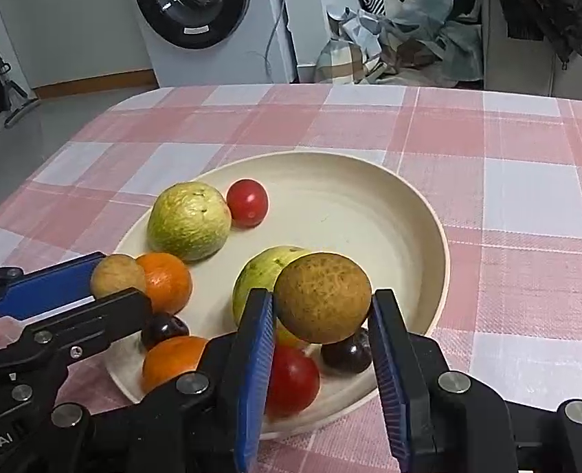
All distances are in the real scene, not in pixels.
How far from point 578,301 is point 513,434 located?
170 mm

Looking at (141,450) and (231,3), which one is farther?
(231,3)

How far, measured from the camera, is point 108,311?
169mm

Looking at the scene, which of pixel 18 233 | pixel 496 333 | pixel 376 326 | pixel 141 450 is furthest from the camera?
pixel 18 233

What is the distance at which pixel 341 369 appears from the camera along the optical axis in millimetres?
186

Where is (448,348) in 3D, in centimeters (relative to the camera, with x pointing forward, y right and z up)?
(19.7, 7.8, -5.7)

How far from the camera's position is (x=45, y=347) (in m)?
0.14

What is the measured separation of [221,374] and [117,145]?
1.361ft

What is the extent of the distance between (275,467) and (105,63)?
7.352 ft

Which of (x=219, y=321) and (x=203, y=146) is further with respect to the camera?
(x=203, y=146)

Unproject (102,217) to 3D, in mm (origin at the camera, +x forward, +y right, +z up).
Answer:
(345, -166, 14)

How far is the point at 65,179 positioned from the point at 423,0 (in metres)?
1.68

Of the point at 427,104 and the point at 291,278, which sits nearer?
the point at 291,278

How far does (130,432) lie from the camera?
7.3 cm

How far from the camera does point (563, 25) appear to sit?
726mm

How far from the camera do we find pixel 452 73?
4.446 feet

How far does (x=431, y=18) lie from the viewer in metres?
1.44

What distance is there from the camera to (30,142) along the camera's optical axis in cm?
184.4

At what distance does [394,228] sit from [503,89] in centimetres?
101.6

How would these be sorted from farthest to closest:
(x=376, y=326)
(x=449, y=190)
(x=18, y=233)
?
(x=18, y=233) → (x=449, y=190) → (x=376, y=326)

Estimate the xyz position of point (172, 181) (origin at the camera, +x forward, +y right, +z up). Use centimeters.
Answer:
(35.9, -10.5, 4.7)

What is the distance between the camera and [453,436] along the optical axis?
2.73 inches

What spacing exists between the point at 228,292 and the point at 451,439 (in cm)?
19.2
